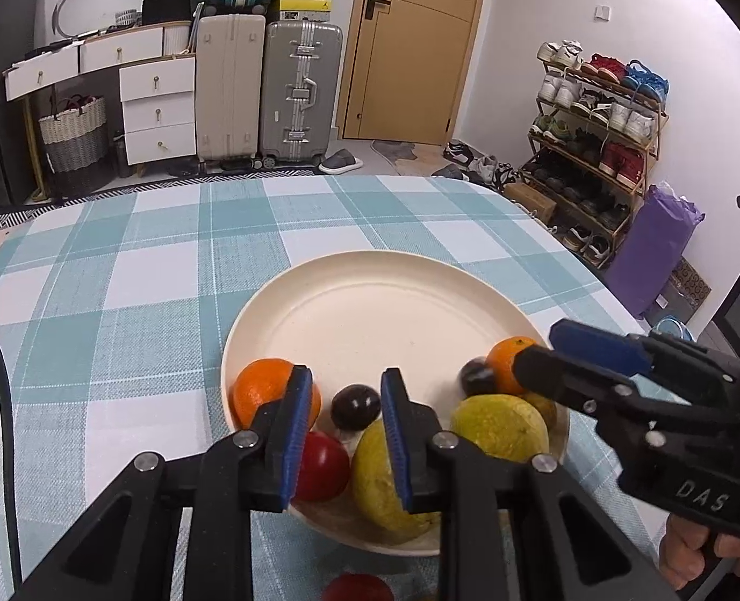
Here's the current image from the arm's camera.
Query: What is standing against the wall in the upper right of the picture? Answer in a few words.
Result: A rack full of shoes
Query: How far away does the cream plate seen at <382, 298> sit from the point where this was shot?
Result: ~271 mm.
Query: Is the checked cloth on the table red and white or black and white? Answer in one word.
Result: Neither
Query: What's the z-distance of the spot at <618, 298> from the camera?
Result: ~1422 mm.
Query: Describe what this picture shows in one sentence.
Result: Black gripper jaws with blue pads reach over a plate of fruit on a checked tablecloth, with suitcases, drawers, a door and a shoe rack in the background.
